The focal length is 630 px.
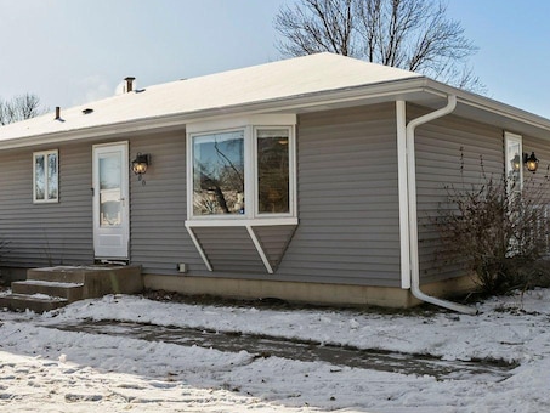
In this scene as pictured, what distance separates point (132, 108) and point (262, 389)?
23.2ft

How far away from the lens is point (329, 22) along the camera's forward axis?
2323 cm

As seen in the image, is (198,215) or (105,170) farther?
(105,170)

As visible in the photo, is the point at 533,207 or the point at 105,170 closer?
the point at 533,207

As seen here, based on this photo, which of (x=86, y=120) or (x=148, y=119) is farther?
(x=86, y=120)

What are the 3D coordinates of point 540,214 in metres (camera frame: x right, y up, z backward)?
(3.35, -0.09, -7.74)

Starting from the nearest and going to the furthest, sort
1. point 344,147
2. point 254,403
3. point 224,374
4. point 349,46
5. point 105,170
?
point 254,403 → point 224,374 → point 344,147 → point 105,170 → point 349,46

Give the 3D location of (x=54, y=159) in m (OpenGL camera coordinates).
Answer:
(-3.68, 0.80, -10.95)

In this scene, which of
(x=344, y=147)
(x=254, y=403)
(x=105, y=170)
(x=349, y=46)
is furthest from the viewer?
(x=349, y=46)

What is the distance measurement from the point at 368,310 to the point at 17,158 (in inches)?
292

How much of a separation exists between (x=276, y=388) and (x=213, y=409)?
1.99ft

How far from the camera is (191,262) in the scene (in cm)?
905

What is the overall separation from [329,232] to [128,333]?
8.58 feet

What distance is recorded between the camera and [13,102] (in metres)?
40.6

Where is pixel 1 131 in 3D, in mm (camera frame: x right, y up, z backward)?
(-5539, 1546, -13363)

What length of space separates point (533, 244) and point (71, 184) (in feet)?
23.8

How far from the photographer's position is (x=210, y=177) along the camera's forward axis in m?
8.32

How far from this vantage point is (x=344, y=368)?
197 inches

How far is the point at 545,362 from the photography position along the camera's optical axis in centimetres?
494

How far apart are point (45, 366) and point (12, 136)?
6896 millimetres

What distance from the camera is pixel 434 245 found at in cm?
766

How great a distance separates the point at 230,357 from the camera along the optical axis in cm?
547

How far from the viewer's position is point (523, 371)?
4.73 m
